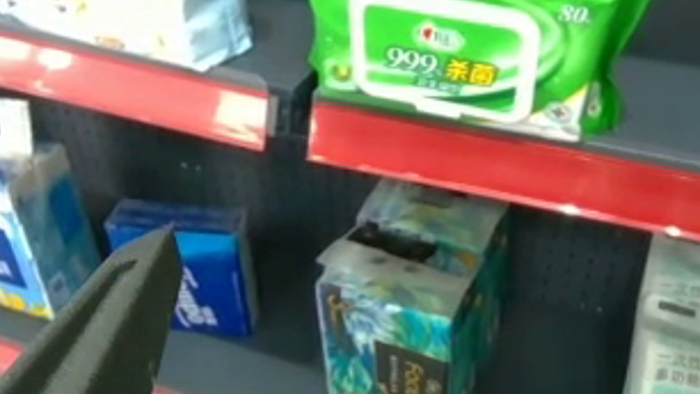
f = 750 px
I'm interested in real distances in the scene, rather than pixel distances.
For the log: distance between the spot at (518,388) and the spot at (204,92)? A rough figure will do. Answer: 0.46 m.
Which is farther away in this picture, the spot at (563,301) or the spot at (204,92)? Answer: The spot at (563,301).
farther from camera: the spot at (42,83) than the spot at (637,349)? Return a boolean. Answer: False
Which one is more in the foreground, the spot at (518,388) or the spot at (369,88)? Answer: The spot at (369,88).
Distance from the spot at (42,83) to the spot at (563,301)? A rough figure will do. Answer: 0.60 m.
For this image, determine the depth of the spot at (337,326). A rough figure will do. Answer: 0.69 m.
